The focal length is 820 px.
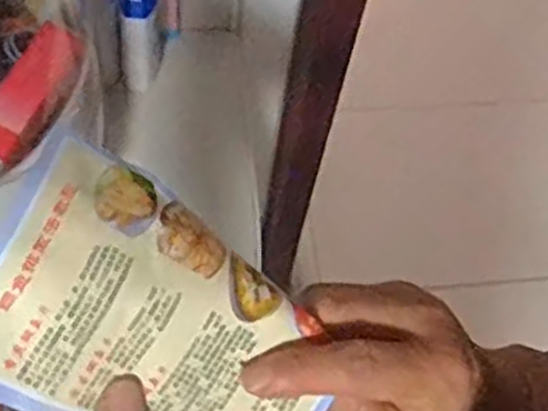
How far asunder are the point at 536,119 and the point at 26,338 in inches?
57.20

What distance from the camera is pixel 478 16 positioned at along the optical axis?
5.390 feet

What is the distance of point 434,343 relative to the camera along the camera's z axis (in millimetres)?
319

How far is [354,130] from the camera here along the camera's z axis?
150.7 centimetres

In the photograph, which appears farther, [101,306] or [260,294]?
[260,294]

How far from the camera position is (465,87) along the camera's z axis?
64.77 inches

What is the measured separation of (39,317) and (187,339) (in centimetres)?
5.1

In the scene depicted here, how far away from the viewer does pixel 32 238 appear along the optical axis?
10.14 inches

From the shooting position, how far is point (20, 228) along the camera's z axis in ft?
0.841

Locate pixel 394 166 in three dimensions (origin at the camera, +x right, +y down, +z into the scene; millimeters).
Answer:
(222, -74, 1534)

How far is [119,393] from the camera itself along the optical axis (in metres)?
0.274

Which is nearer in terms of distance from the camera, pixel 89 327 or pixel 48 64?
pixel 89 327

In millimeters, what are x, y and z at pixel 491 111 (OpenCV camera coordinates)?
(413, -179, 1574)

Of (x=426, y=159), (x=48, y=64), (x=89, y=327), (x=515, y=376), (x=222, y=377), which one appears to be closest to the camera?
(x=89, y=327)

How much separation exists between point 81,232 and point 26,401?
0.184 ft

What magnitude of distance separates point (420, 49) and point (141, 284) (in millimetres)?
1391

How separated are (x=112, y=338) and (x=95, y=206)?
1.73 inches

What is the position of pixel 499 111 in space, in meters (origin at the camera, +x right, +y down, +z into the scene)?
(0.428, -0.180, 1.576)

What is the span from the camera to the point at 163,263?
0.278 meters

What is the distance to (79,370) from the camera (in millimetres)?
270

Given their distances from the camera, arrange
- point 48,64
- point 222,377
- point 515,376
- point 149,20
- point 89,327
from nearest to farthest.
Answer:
1. point 89,327
2. point 222,377
3. point 515,376
4. point 48,64
5. point 149,20

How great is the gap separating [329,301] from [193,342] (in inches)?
2.32
